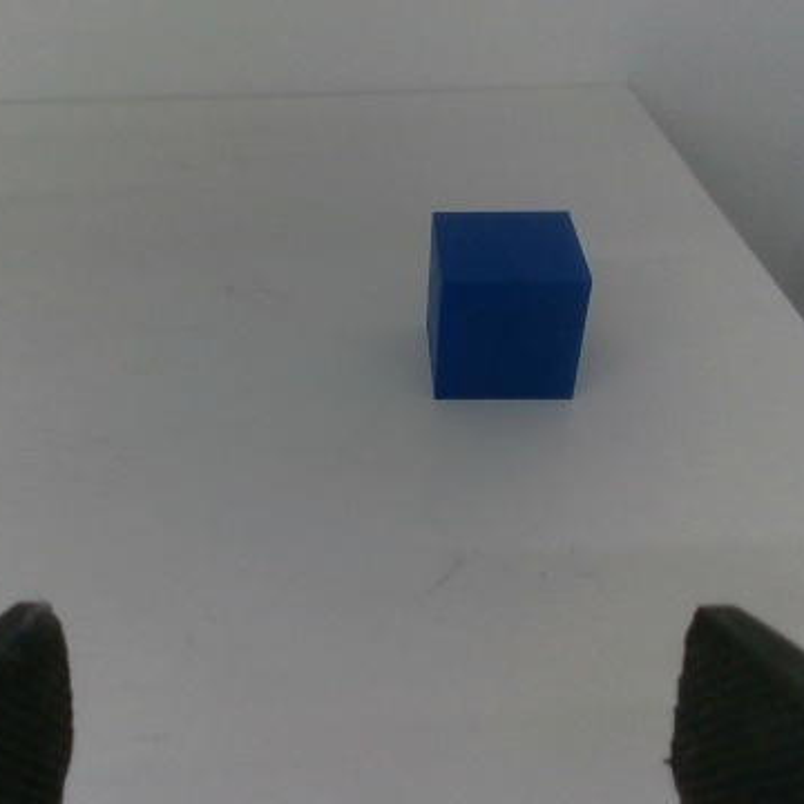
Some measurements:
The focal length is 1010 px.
(1) Advance the TCP 50 cm along its approach direction: would it remain short of the blue cube at (510, 278)?
Solution: No.
(2) teleop check: sideways distance from claw to the blue cube at (510, 278)? [centimetres]
Solution: Right: 5.5 cm.
